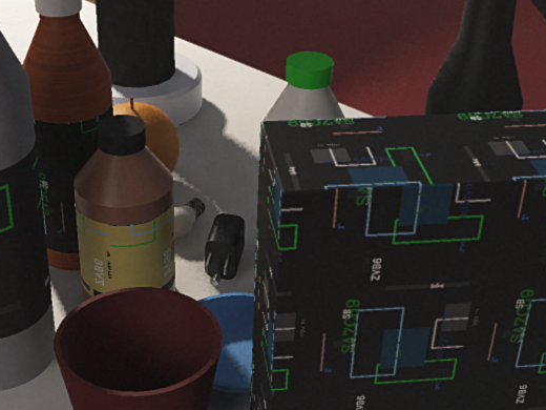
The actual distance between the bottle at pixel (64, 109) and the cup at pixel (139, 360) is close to 17 cm.
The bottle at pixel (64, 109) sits 63 cm from the camera.
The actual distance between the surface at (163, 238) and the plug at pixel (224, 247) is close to 6 cm.
